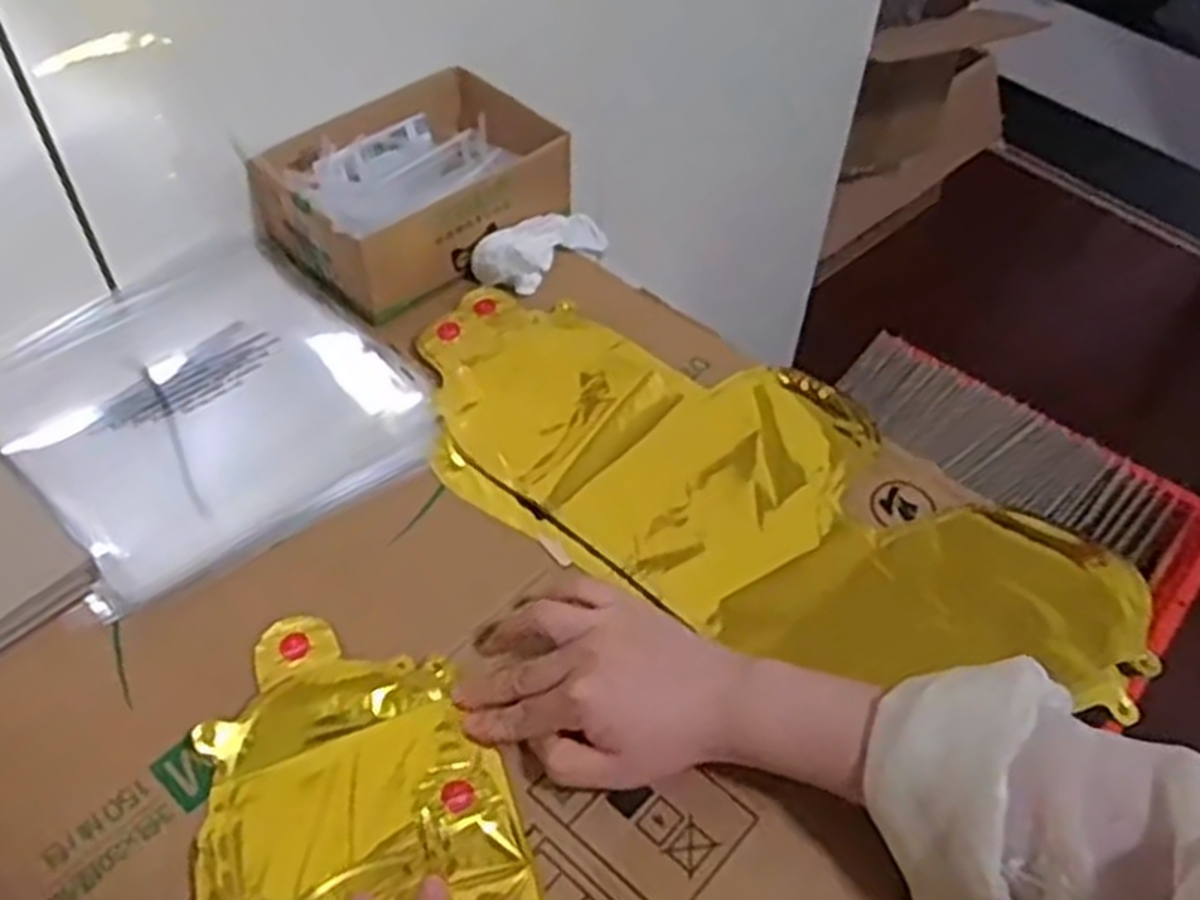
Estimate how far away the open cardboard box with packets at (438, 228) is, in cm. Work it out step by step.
Edge pixels: (287, 259), (538, 114)
True size ≈ 20.5 cm
Size in the image = √((538 - 287)² + (259 - 114)²) = 290 px
Focal length ≈ 1030 px
Depth = focal length × true size / size in the image = 1030 × 20.5 / 290 = 72.8 cm
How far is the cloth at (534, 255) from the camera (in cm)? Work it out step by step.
Edge pixels: (478, 282), (593, 220)
True size ≈ 9.1 cm
Size in the image = √((593 - 478)² + (282 - 220)²) = 131 px
Depth = focal length × true size / size in the image = 1030 × 9.1 / 131 = 71.5 cm
